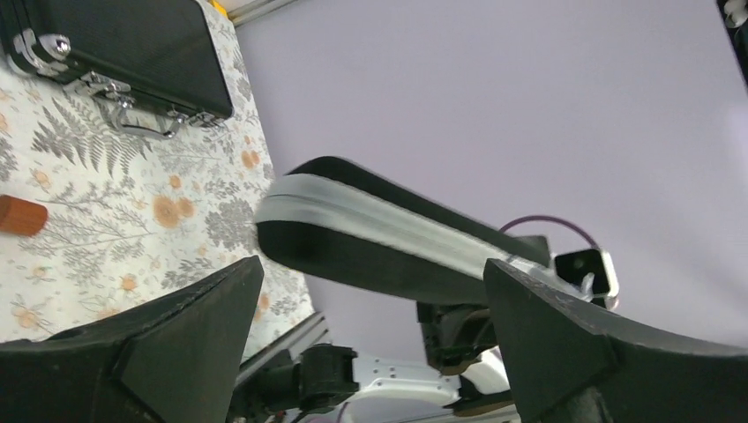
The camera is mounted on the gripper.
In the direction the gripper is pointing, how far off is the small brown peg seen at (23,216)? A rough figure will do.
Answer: I'd say 5 in.
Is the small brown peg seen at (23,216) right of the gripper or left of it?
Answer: Easy: left.
